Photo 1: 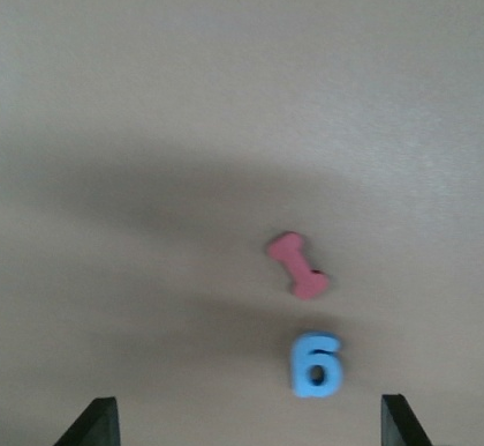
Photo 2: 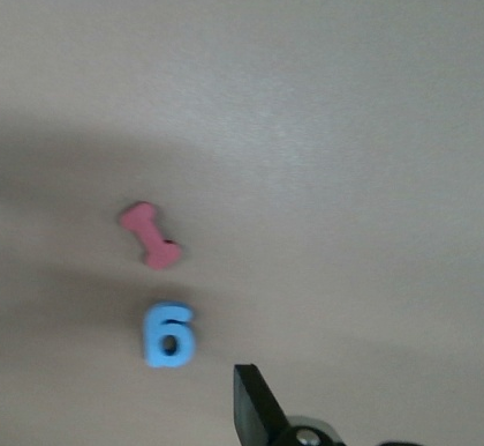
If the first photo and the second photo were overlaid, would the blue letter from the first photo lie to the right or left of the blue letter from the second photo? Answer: Right
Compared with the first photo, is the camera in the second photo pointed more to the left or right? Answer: Right
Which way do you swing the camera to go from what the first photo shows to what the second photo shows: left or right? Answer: Right
